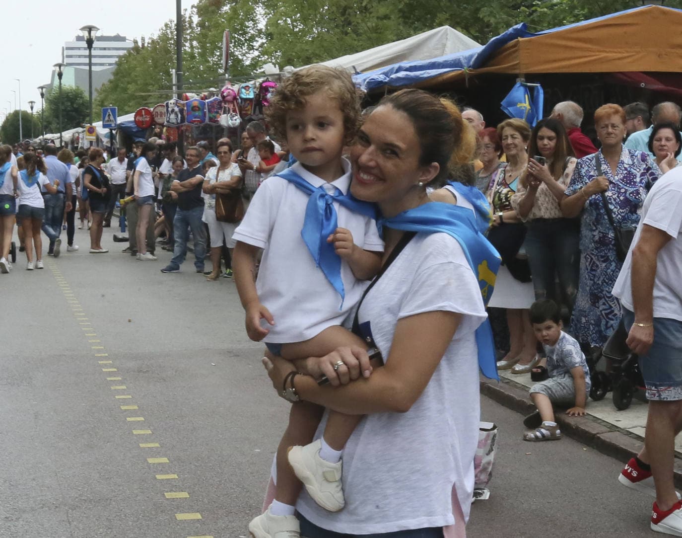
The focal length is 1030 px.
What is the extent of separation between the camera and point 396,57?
14703mm

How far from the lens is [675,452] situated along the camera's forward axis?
622cm

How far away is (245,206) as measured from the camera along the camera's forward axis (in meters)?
15.2

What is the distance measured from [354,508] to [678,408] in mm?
2951

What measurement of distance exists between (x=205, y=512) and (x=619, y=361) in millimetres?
2462

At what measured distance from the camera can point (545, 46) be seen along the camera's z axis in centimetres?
973

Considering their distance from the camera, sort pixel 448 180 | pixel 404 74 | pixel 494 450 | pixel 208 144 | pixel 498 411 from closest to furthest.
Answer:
pixel 448 180
pixel 494 450
pixel 498 411
pixel 404 74
pixel 208 144

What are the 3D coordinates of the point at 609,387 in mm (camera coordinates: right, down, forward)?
(1972, 870, 7547)

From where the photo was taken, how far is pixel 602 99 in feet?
36.6

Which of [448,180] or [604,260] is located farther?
[604,260]

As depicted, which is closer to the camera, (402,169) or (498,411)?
(402,169)

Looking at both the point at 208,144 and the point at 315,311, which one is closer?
the point at 315,311

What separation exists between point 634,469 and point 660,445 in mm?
439

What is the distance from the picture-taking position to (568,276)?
8516mm

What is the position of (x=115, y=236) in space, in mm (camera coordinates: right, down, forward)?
(-4887, -699, 22281)

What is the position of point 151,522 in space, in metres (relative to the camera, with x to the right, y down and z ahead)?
(-0.94, 1.26, 5.09)

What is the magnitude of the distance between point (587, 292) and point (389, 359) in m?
6.23

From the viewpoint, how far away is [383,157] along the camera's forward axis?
2.35 metres

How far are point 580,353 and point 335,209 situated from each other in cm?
501

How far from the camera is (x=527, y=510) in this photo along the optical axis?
17.8 feet

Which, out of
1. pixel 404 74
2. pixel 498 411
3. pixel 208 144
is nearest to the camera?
pixel 498 411

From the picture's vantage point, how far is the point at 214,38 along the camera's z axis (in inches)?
1674

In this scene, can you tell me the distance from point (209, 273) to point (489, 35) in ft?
41.8
